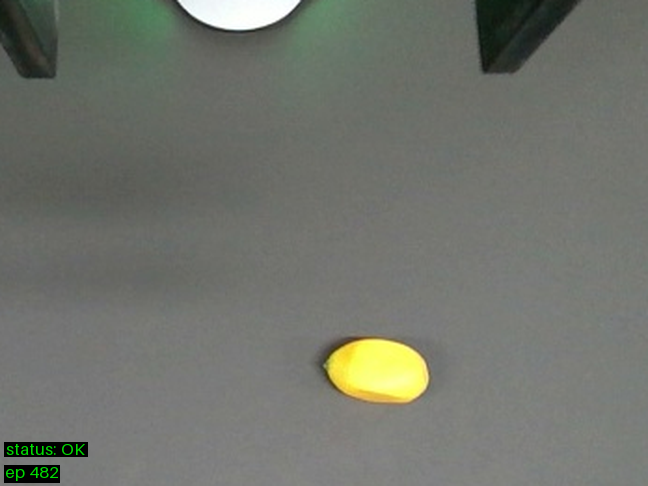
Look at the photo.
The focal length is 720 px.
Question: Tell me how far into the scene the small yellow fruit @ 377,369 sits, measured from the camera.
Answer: The small yellow fruit @ 377,369 sits about 60.3 cm away.

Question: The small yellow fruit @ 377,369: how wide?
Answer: About 5.3 cm.

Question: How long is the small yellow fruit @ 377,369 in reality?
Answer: Roughly 8.9 cm.

